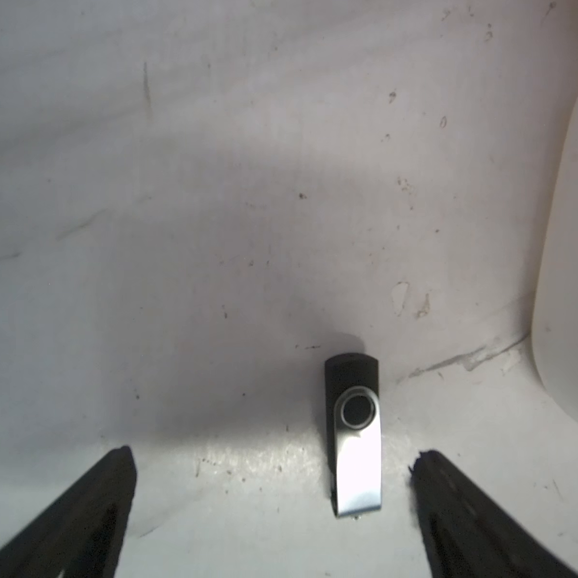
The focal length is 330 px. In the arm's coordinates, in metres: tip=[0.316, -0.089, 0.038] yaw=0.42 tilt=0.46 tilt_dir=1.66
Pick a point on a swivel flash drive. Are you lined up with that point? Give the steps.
Swivel flash drive: pixel (354, 434)
Where the gripper would land: (269, 430)
Gap right in the picture ~ 0.029 m
Gap up in the picture ~ 0.001 m
Picture right, in the arm's axes = (cos(yaw), sin(yaw)) = (cos(0.42), sin(0.42)) = (0.913, 0.408)
Picture up, in the arm's axes = (-sin(yaw), cos(yaw)) = (-0.408, 0.913)
Move = gap right * picture right + gap up * picture up = 0.029 * (0.913, 0.408) + 0.001 * (-0.408, 0.913) = (0.026, 0.013) m
Goal = tip + move = (0.316, -0.089) + (0.026, 0.013) = (0.342, -0.076) m
Distance to move = sqrt(0.026**2 + 0.013**2) = 0.029 m
Lined up (within 0.02 m)? 0.029 >= 0.02, so no
